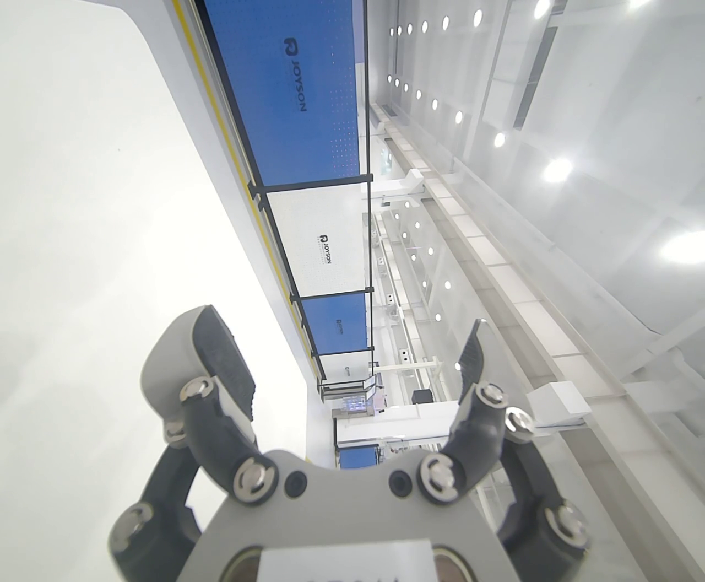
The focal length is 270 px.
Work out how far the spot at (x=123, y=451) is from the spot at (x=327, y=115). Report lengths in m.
1.67 m
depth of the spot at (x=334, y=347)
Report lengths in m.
3.18 m
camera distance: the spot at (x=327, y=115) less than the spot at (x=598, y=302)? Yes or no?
Yes
